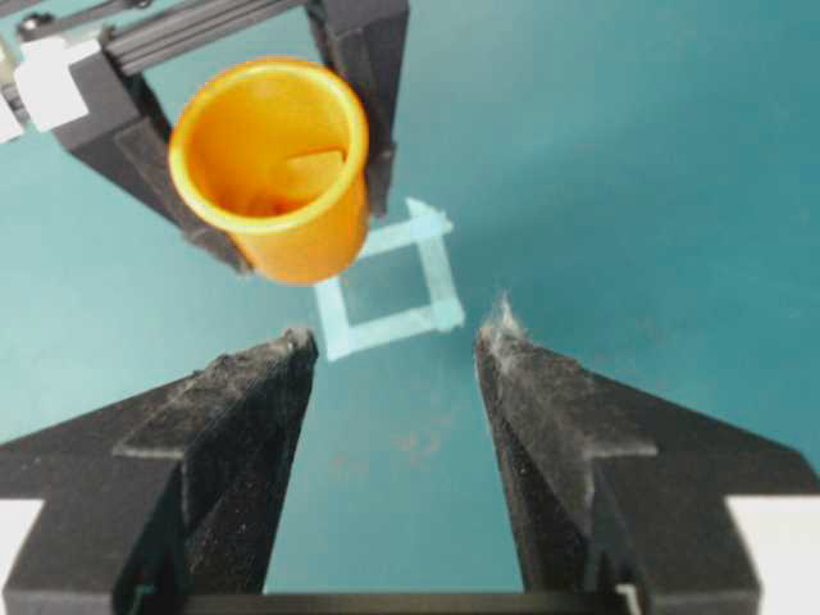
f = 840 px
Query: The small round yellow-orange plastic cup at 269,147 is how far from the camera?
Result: 27.9 cm
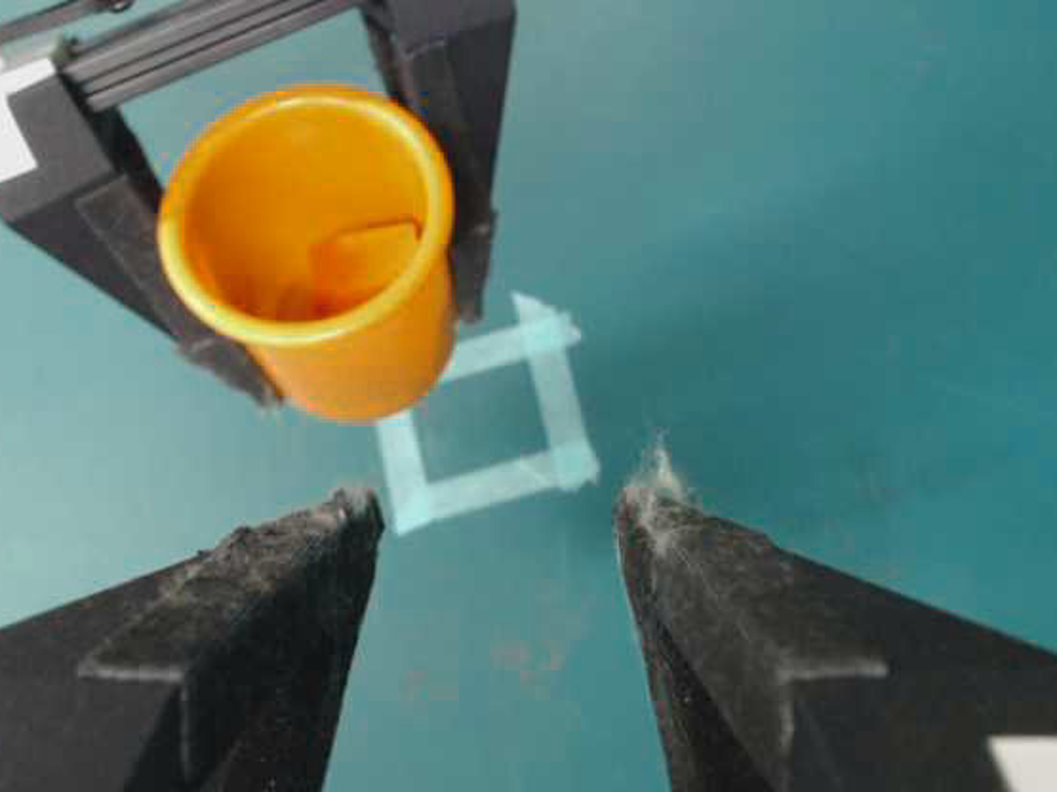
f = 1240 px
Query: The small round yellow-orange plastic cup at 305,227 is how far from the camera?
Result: 27.9 cm
